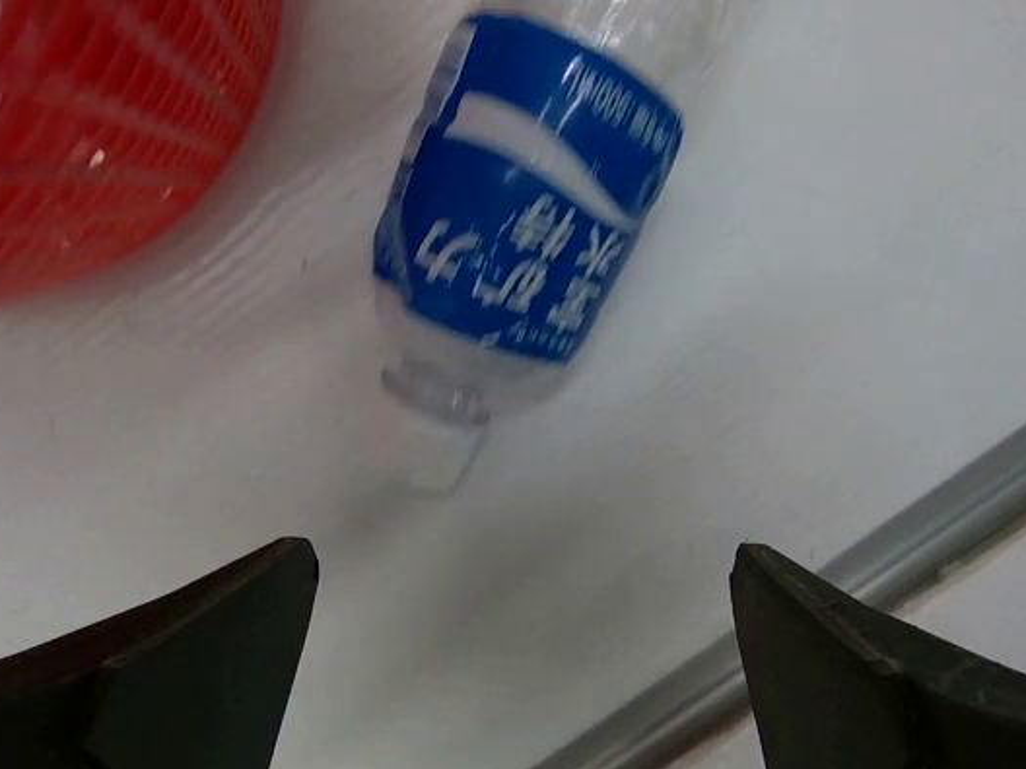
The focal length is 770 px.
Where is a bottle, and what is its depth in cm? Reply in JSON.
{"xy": [547, 136], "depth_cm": 16.4}
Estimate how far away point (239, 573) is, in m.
0.123
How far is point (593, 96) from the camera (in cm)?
16.3
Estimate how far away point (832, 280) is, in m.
0.244
